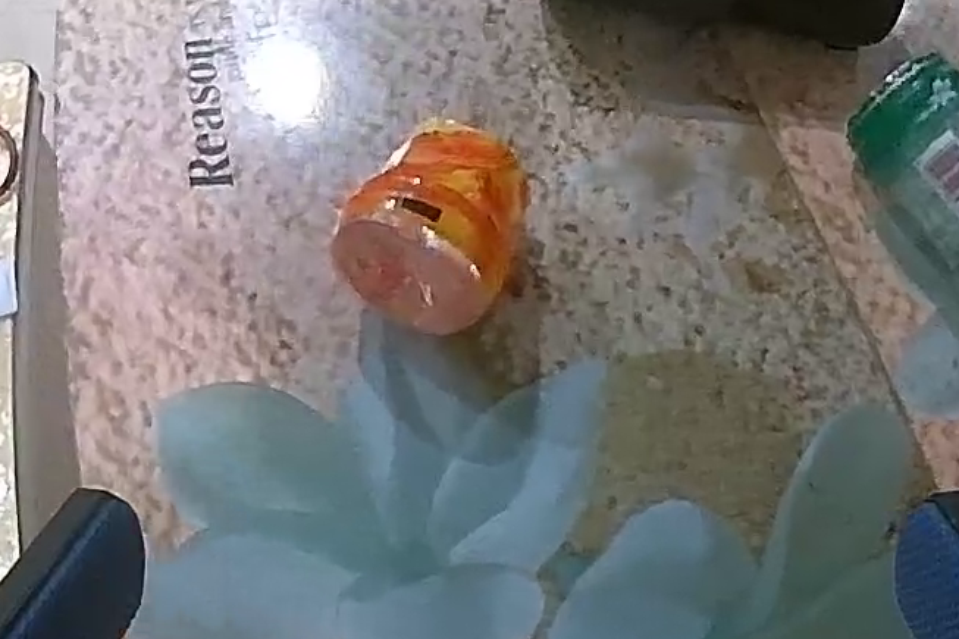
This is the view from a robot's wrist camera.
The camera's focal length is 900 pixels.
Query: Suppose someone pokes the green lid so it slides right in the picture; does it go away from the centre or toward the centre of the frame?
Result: Away from the centre.
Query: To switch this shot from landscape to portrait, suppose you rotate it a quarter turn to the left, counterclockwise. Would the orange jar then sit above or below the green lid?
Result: Below.
